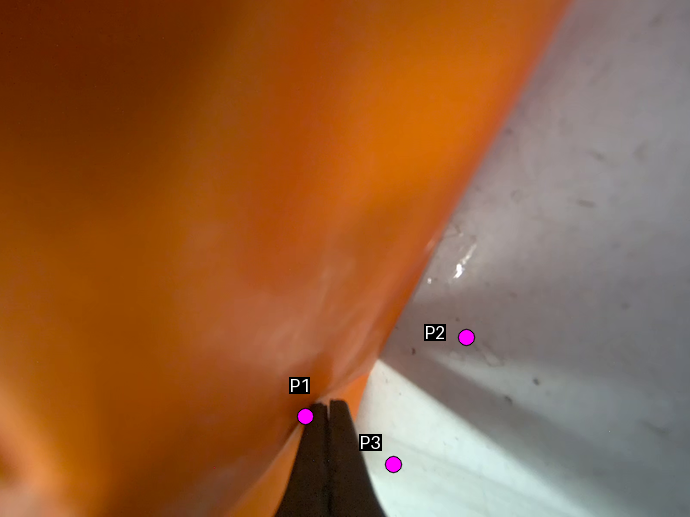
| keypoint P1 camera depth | 0.093 m |
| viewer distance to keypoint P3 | 0.127 m |
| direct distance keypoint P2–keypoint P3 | 0.074 m |
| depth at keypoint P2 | 0.087 m |
